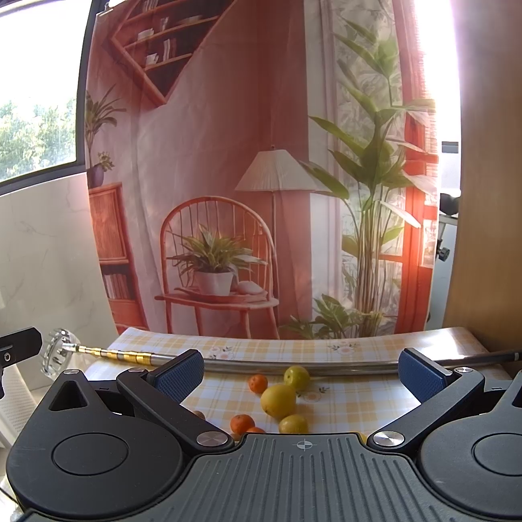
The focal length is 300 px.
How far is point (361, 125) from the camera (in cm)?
75.5
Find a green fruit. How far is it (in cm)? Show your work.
Pixel: (298, 378)
Edges: (286, 371), (308, 383)
Size in pixels = √((308 − 286)² + (383 − 371)²) = 25 px
Actual size ≈ 4.5 cm
Distance from the camera = focal length × actual size / size in pixels = 300 × 4.5 / 25 = 54.0 cm
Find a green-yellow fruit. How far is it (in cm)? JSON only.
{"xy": [280, 397], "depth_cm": 45.4}
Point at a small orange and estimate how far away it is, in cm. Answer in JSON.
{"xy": [239, 423], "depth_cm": 42.0}
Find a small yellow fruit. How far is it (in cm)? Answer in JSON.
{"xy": [293, 423], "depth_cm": 40.5}
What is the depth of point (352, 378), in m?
0.554
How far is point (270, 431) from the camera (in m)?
0.439
